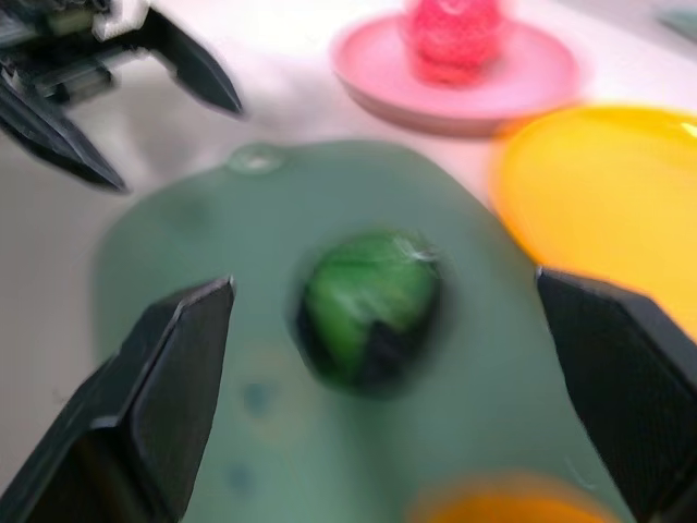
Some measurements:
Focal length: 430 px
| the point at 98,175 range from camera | 17.4 centimeters |
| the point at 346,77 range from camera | 33.4 centimeters |
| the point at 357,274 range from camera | 14.3 centimeters |
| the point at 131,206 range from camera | 25.0 centimeters |
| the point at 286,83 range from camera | 35.6 centimeters |
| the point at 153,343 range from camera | 6.6 centimeters |
